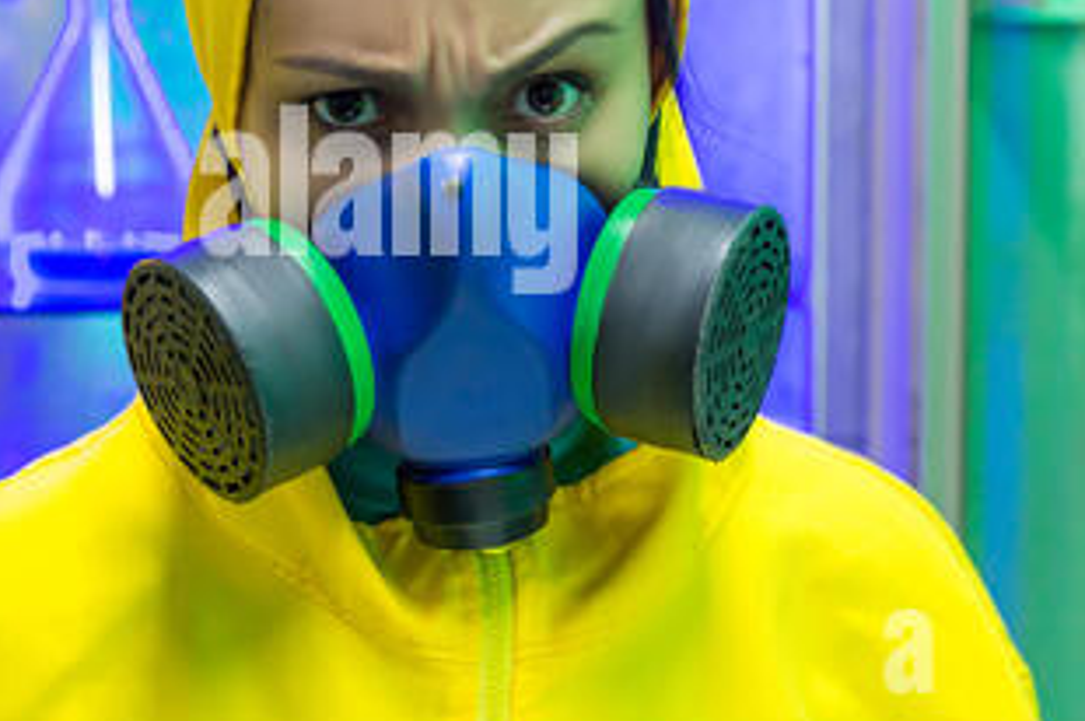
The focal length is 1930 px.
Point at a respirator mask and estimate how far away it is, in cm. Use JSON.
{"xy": [460, 337], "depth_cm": 69.0}
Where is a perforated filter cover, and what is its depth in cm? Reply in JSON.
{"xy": [740, 334], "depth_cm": 69.0}
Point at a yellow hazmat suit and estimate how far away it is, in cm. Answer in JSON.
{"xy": [383, 600], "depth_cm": 72.2}
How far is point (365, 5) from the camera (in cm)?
68.9
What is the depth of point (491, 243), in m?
0.685
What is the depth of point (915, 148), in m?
1.045
